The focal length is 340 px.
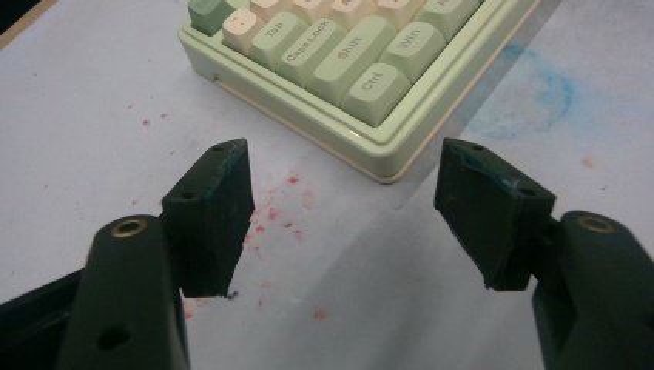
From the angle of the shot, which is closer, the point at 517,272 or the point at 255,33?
the point at 517,272

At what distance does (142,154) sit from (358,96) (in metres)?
0.13

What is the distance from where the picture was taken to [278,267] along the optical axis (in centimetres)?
13.4

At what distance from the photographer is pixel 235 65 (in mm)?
156

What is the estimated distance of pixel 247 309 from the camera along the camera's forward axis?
0.13 meters

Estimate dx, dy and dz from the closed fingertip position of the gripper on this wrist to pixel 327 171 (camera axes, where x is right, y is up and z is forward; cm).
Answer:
(-0.5, 0.1, 3.9)

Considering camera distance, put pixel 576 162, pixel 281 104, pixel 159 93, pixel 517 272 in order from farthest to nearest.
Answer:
pixel 159 93 > pixel 281 104 > pixel 576 162 > pixel 517 272

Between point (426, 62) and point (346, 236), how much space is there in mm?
74

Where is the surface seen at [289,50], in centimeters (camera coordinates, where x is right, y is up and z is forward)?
(-1.6, 5.7, 14.2)

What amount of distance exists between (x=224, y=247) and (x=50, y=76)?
0.28 metres

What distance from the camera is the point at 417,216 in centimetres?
12.7

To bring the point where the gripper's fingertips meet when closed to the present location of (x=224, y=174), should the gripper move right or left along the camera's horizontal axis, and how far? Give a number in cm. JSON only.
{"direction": "left", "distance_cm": 3.1}

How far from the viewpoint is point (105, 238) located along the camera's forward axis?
71 millimetres

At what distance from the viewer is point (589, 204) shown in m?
0.11

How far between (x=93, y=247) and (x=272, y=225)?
7.9 centimetres

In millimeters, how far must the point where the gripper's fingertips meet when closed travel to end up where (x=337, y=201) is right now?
33

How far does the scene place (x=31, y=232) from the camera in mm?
184

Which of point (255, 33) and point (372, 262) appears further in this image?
point (255, 33)

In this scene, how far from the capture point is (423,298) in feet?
0.37

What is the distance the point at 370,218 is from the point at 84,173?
17.2 cm

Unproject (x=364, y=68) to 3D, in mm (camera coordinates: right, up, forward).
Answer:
(15, 46, 131)

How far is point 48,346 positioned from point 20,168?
0.21 m

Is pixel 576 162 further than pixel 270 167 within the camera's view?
No

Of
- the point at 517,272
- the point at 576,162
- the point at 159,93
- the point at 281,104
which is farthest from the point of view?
the point at 159,93

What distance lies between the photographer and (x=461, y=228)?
9.2 centimetres

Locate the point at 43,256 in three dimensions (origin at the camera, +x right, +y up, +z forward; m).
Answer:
(-0.148, -0.037, 0.173)

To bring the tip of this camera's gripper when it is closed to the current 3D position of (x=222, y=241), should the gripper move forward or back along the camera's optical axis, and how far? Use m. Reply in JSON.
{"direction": "back", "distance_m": 0.027}
